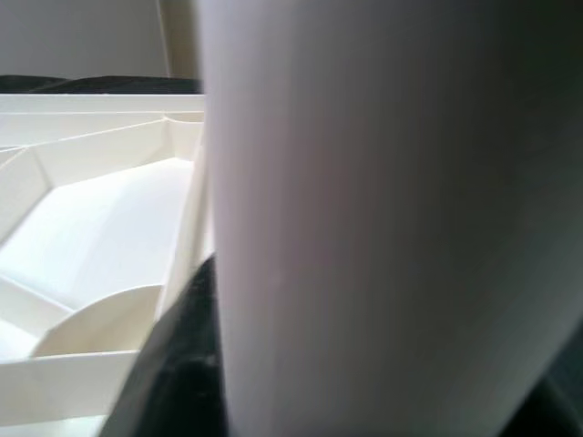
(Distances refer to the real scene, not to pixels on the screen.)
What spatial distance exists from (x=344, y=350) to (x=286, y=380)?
13 millimetres

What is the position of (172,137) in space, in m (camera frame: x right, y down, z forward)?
(-0.087, -0.057, 0.270)

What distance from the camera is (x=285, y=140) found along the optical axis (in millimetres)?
53

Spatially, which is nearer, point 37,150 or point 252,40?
point 252,40

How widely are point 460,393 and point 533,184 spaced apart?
0.039 m

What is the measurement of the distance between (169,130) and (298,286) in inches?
9.47

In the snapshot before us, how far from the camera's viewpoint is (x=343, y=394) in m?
0.064

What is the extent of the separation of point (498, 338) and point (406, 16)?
52 mm

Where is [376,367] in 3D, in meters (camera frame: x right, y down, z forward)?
(0.014, 0.026, 0.062)

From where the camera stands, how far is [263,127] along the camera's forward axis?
2.19 inches

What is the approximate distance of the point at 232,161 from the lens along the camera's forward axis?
0.203 feet

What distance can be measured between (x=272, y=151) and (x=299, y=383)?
41mm

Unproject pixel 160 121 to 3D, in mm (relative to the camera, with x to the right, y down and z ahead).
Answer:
(-96, -68, 271)

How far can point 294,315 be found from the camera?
0.060 meters

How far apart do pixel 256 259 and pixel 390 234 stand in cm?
2.2

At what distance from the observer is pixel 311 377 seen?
64 mm

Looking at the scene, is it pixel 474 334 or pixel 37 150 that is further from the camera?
pixel 37 150

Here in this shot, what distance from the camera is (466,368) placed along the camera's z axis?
0.206 feet

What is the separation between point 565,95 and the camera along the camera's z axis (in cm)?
4.7

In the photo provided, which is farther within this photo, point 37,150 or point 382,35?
point 37,150

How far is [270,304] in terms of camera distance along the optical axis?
0.062m
